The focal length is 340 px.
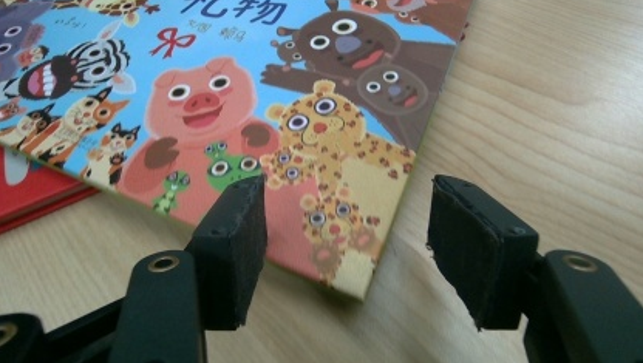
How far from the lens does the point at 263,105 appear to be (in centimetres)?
13.9

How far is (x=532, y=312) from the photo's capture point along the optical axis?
0.065 meters

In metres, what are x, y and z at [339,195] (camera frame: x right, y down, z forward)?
(0.006, 0.005, 0.114)

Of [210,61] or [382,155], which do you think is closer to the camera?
[382,155]

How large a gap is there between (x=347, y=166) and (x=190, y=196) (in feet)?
0.185

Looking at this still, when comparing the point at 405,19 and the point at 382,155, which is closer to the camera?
the point at 382,155

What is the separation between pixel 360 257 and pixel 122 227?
101mm

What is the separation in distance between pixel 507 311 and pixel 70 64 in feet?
0.683

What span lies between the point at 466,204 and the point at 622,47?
165 mm

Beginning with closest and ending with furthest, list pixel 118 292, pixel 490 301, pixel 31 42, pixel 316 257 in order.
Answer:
pixel 490 301
pixel 316 257
pixel 118 292
pixel 31 42

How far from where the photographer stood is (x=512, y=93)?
0.159 m

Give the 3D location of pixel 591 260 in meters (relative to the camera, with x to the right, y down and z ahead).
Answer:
(0.051, 0.015, 0.063)

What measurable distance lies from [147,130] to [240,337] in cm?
8.9

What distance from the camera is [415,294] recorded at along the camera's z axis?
115 mm

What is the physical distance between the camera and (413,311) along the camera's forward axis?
112 millimetres

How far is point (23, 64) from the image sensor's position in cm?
16.9

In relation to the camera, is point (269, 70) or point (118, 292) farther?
point (269, 70)

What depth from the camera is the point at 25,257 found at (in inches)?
5.31

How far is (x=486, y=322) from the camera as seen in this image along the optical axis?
2.79 inches

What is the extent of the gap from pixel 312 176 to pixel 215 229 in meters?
0.056

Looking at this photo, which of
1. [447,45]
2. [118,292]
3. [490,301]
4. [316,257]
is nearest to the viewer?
[490,301]

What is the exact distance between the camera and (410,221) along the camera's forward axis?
0.425 feet

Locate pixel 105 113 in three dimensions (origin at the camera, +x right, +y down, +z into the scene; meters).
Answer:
(-0.094, -0.030, 0.145)
